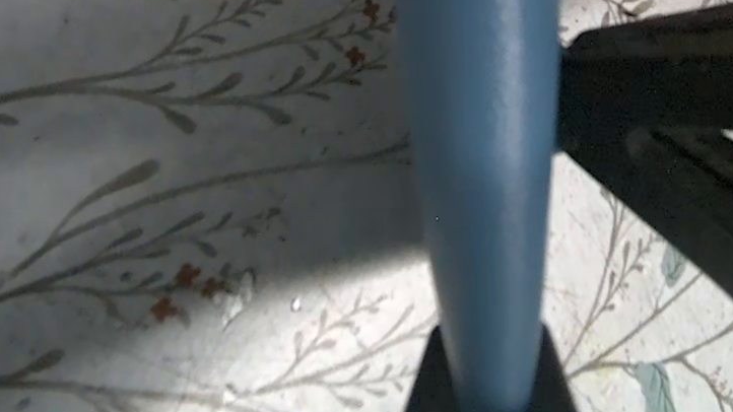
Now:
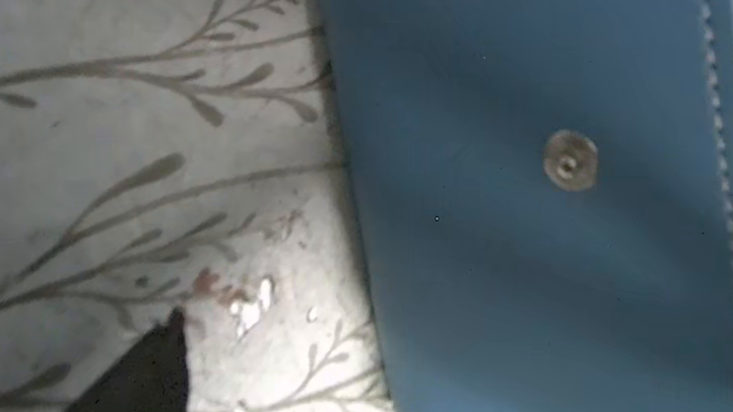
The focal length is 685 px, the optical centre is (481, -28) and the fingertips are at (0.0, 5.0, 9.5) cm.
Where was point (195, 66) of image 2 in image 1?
[165, 79]
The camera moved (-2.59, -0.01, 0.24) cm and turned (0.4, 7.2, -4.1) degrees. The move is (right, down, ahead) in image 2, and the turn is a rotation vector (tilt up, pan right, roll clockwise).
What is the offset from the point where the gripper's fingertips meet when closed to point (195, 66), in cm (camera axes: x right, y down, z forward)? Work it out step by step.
In image 1: (165, 79)
Lens distortion: small
Corrected for the turn = (165, 79) rotated by (-0.4, -7.2, 4.1) degrees = (45, 64)
Shift in x = 45 − 195 = -150 px
Pixels from centre = 45 − 481 = -436 px
Depth = (focal length × move right − pixels from centre × move ahead) / shift = (685 × (-2.59) − (-436) × 0.24) / (-150) = (-1774.15 − (-104.64)) / (-150) = -1669.51 / (-150) = 11.1 cm
Right of the camera = (x − centre x) × depth / focal length = (195 − 481) × 11.1 / 685 = -4.6 cm
Down from the camera = (y − centre y) × depth / focal length = (66 − (-28)) × 11.1 / 685 = 1.5 cm
Offset = (right, down, depth) − fingertips = (-4.6, 1.5, 11.1) − (0.0, 5.0, 9.5) = (-4.6, -3.5, 1.6) cm
Between the fingers? no
